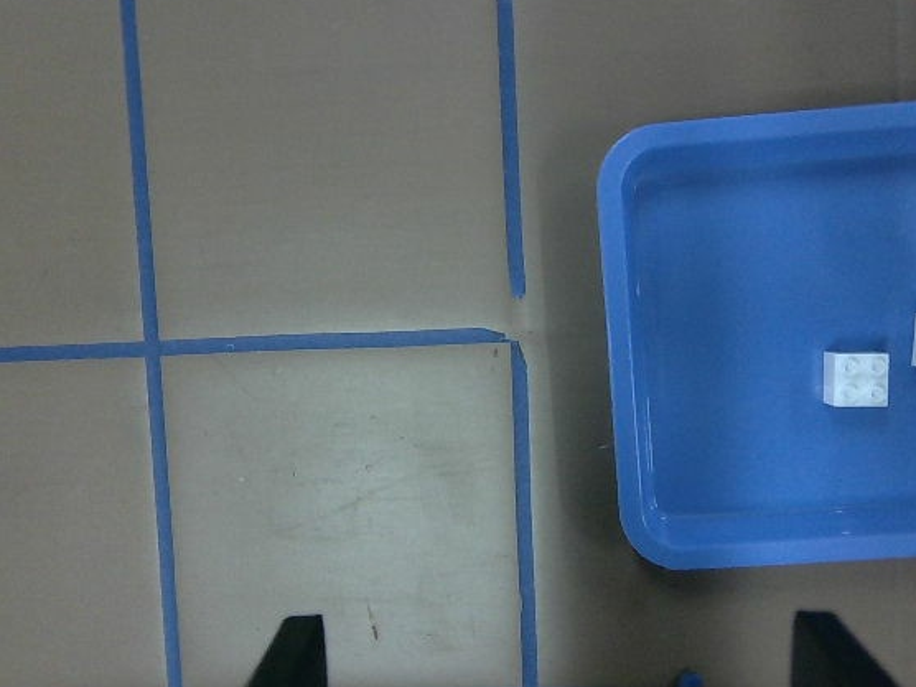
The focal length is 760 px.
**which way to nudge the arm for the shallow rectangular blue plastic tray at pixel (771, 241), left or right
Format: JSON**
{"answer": "right"}

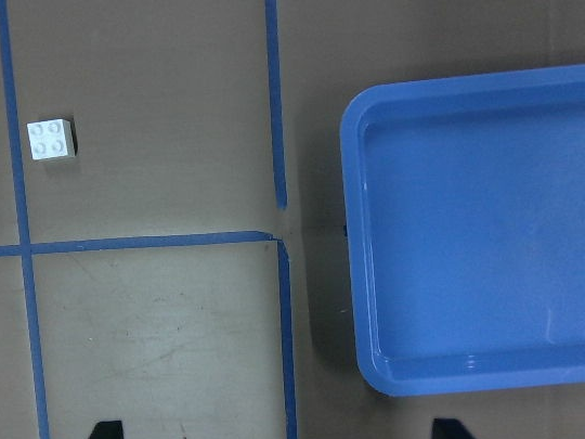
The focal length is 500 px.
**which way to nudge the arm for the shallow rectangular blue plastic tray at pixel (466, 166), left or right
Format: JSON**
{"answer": "right"}

